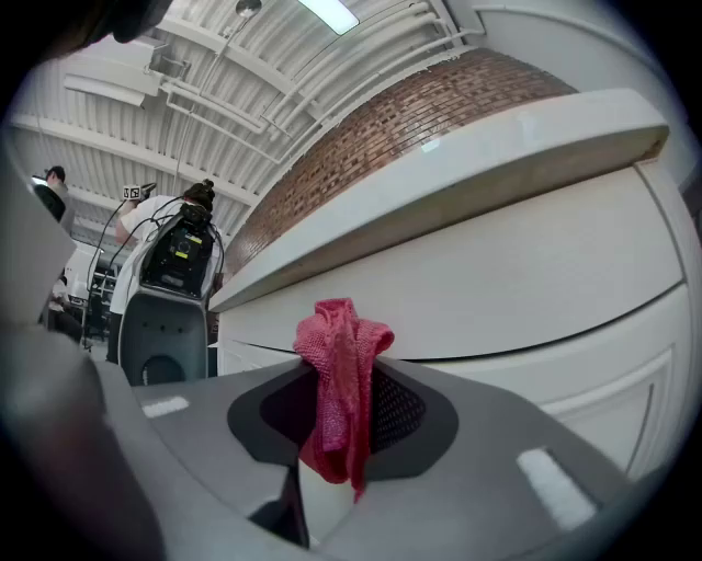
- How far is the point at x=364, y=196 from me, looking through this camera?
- About 12.6cm
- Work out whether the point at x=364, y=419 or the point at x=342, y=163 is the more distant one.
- The point at x=342, y=163
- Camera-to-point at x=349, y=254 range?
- About 16.3cm
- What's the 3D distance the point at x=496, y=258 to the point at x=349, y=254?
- About 12.4cm
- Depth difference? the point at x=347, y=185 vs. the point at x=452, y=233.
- About 90.3cm
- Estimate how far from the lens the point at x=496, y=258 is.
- About 9.1cm
